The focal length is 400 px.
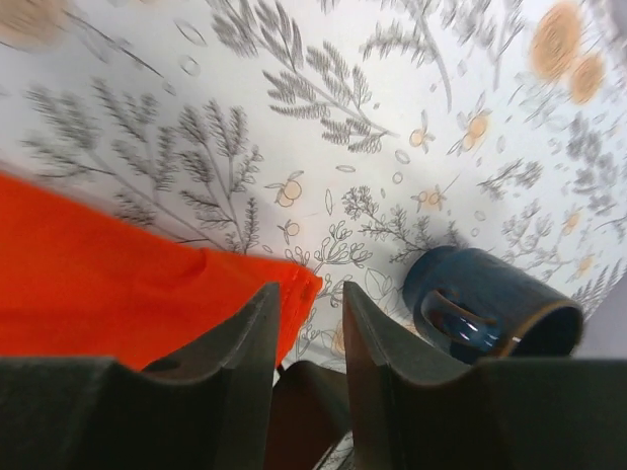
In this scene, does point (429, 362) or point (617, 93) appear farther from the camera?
point (617, 93)

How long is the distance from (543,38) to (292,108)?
0.15m

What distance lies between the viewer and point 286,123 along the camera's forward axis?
17.6 centimetres

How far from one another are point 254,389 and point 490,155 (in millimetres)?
206

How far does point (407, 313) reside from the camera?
10.26 inches

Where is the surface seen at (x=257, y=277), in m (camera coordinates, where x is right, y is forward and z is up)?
(-0.027, 0.196, -0.021)

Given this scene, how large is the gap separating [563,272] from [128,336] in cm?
32.3

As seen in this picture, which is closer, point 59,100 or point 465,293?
point 59,100

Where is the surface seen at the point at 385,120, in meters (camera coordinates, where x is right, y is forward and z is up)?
(0.035, 0.197, 0.057)

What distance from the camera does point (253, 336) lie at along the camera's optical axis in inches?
3.59

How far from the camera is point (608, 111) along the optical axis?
0.874 ft

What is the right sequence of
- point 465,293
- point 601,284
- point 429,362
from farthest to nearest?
point 601,284
point 465,293
point 429,362

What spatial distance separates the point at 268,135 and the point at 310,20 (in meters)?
0.05

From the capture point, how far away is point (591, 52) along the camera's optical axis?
239mm

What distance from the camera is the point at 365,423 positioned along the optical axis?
0.09 meters

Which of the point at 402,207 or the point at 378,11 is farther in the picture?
the point at 402,207

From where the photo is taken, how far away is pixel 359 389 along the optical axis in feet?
0.32

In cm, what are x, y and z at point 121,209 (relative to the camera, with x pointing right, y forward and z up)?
(-7.8, 16.1, 1.0)

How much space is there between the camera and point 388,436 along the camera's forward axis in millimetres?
60

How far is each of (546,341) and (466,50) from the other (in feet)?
0.52

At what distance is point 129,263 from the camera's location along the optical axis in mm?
167

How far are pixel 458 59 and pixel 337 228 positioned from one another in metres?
0.10

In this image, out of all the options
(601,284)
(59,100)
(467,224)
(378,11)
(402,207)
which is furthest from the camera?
(601,284)
